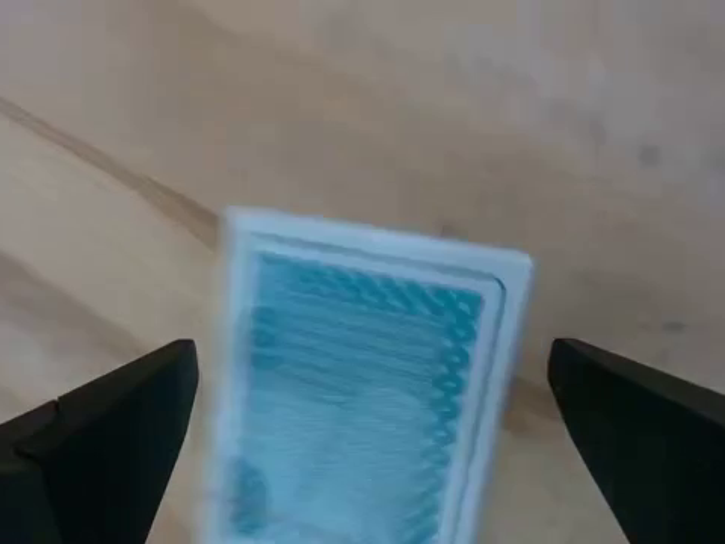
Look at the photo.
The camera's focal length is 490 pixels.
Relative to the camera, the spot at pixel x=74, y=469 sits at a depth of 6 centimetres.
A string stretched from the spot at pixel x=103, y=86 to the spot at pixel x=553, y=24 would measure 12 centimetres.
The z-distance from the camera to the spot at pixel x=103, y=86 is 14 centimetres.
The distance between the lens and the spot at pixel x=571, y=411 is 10 centimetres.
